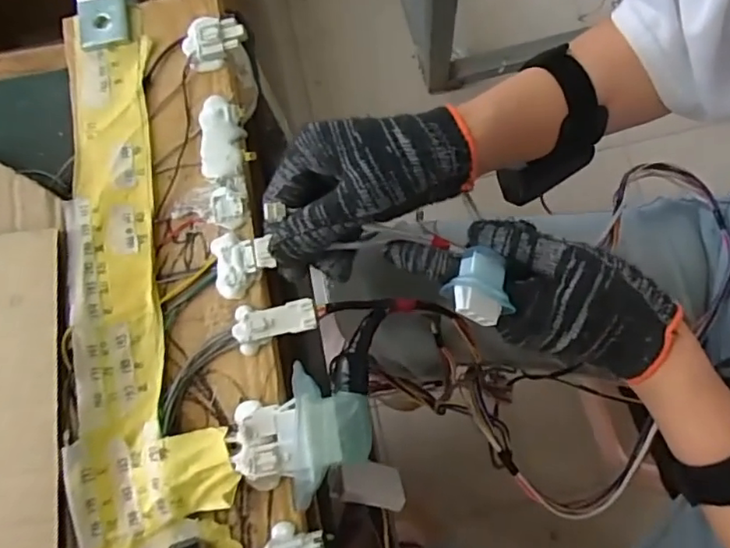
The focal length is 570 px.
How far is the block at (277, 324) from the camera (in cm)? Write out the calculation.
Opposite edges: (232, 337), (313, 302)
Physical span ≈ 4.7 cm
Span in the image = √((313 - 232)² + (337 - 302)²) = 88 px
Distance = focal length · physical span / span in the image = 570 · 4.7 / 88 = 30.4 cm
